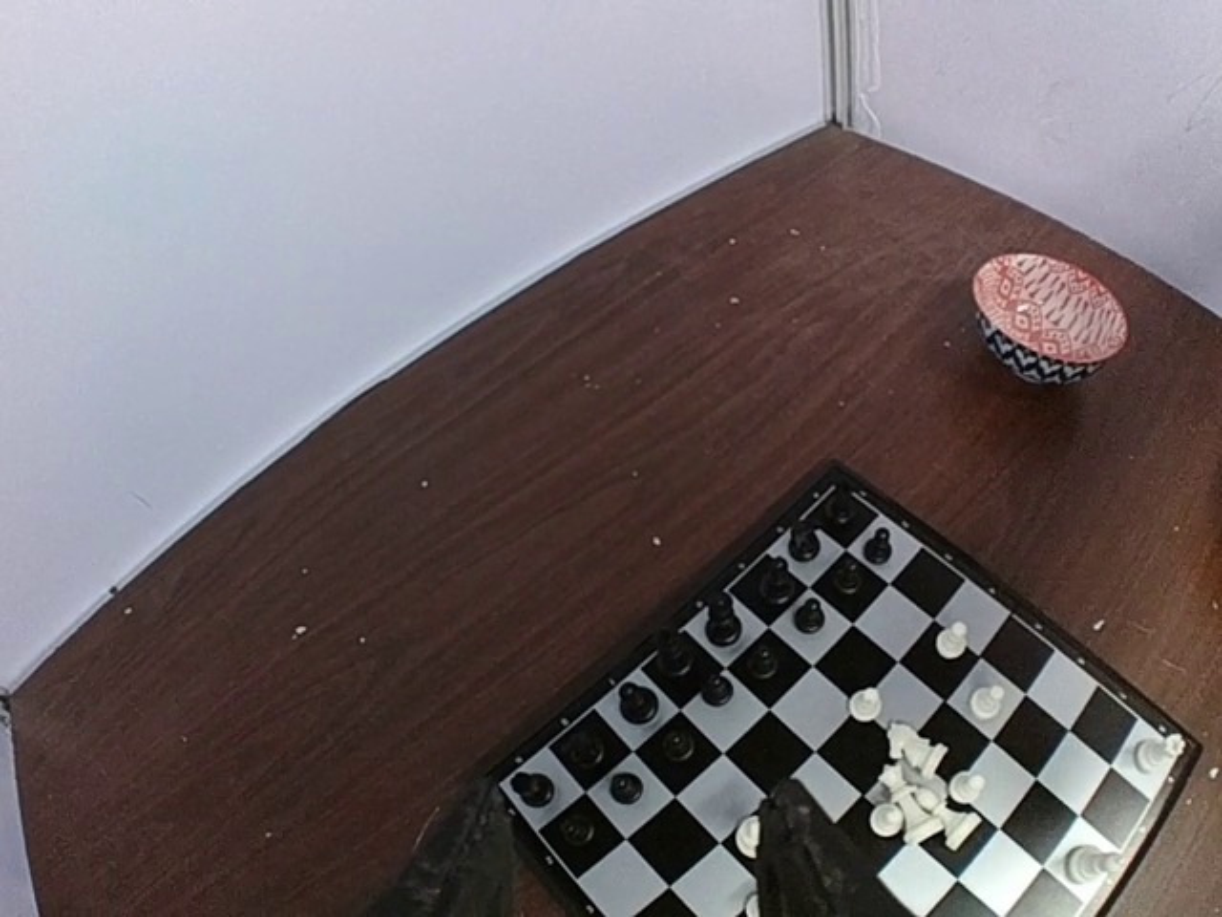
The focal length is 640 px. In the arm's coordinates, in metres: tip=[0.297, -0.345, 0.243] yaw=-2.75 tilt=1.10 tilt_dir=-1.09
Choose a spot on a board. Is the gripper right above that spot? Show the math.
Board: pixel (659, 854)
Going straight down, the gripper lands at: (714, 876)
Gap right in the picture ≈ -0.026 m
Gap up in the picture ≈ 0.011 m
Picture right, in the arm's axes = (cos(yaw), sin(yaw)) = (cos(-2.75), sin(-2.75)) = (-0.924, -0.382)
Picture up, in the arm's axes = (-sin(yaw), cos(yaw)) = (0.382, -0.924)
Move = gap right * picture right + gap up * picture up = -0.026 * (-0.924, -0.382) + 0.011 * (0.382, -0.924) = (0.028, 0.000) m
New position = tip + move = (0.297, -0.345) + (0.028, 0.000) = (0.325, -0.345) m
Length of the move = sqrt(0.028^2 + 0.000^2) = 0.028 m
Lined up (within 0.02 m)? 0.028 >= 0.02, so no
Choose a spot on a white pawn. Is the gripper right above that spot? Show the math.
White pawn: pixel (951, 640)
Going straight down, the gripper lands at: (714, 876)
Gap right in the picture ≈ 0.126 m
Gap up in the picture ≈ 0.101 m
Picture right, in the arm's axes = (cos(yaw), sin(yaw)) = (cos(-2.75), sin(-2.75)) = (-0.924, -0.382)
Picture up, in the arm's axes = (-sin(yaw), cos(yaw)) = (0.382, -0.924)
Move = gap right * picture right + gap up * picture up = 0.126 * (-0.924, -0.382) + 0.101 * (0.382, -0.924) = (-0.078, -0.141) m
New position = tip + move = (0.297, -0.345) + (-0.078, -0.141) = (0.219, -0.486) m
Length of the move = sqrt((-0.078)^2 + (-0.141)^2) = 0.161 m
Lined up (within 0.02 m)? 0.161 >= 0.02, so no
